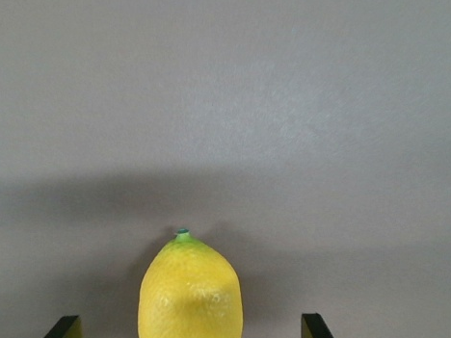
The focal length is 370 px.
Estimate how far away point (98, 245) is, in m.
0.24
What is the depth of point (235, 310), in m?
0.21
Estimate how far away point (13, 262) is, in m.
0.24
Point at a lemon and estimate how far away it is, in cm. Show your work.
Position in the image: (191, 311)
Endpoints: (138, 305), (242, 312)
Apparent size = √((242 - 138)² + (312 - 305)²) = 104 px
True size ≈ 6.0 cm
Distance = focal length · true size / apparent size = 370 · 6.0 / 104 = 21.3 cm
